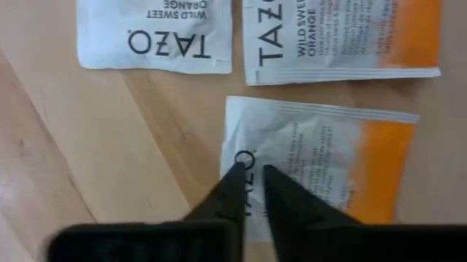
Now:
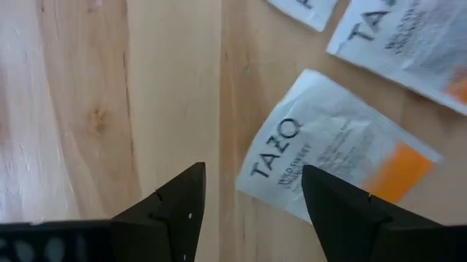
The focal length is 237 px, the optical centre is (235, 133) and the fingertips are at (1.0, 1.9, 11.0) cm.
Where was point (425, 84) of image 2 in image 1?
[358, 69]
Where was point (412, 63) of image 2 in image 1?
[333, 57]
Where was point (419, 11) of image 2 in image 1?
[309, 8]
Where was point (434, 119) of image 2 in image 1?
[391, 94]
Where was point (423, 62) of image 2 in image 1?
[343, 50]
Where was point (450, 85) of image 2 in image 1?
[383, 57]
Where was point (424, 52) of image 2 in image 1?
[337, 41]
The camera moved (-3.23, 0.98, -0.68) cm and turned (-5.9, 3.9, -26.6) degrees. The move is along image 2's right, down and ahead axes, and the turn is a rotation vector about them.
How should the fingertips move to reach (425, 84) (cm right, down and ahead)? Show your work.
Same point in image 1: (358, 69)
Lens distortion: small
With the camera's turn undone = (358, 69) rotated by (5.9, -3.9, 26.6) degrees = (362, 104)
Parallax in x = 362 - 425 = -63 px
Pixels from centre = 362 - 235 = 127 px
Depth = (focal length * move right - pixels from centre * move ahead) / parallax = (237 * (-3.23) - 127 * (-0.68)) / (-63) = (-765.51 - (-86.36)) / (-63) = -679.15 / (-63) = 10.8 cm
Right of the camera = (x - centre x) * depth / focal length = (425 - 235) * 10.8 / 237 = 8.7 cm
Down from the camera = (y - centre y) * depth / focal length = (84 - 133) * 10.8 / 237 = -2.2 cm
Offset = (right, down, depth) - fingertips = (8.7, -2.2, 10.8) - (1.0, 1.9, 11.0) = (7.7, -4.1, -0.2) cm
Between the fingers? no
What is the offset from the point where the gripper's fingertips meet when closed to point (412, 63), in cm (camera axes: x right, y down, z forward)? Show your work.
Same point in image 1: (333, 57)
Lens distortion: small
With the camera's turn undone = (333, 57) rotated by (5.9, -3.9, 26.6) degrees = (346, 82)
Parallax in x = 346 - 412 = -66 px
Pixels from centre = 346 - 235 = 111 px
Depth = (focal length * move right - pixels from centre * move ahead) / parallax = (237 * (-3.23) - 111 * (-0.68)) / (-66) = (-765.51 - (-75.48)) / (-66) = -690.03 / (-66) = 10.5 cm
Right of the camera ~ 8.0 cm
Down from the camera ~ -3.1 cm
Offset = (right, down, depth) - fingertips = (8.0, -3.1, 10.5) - (1.0, 1.9, 11.0) = (7.0, -5.0, -0.5) cm
Between the fingers? no
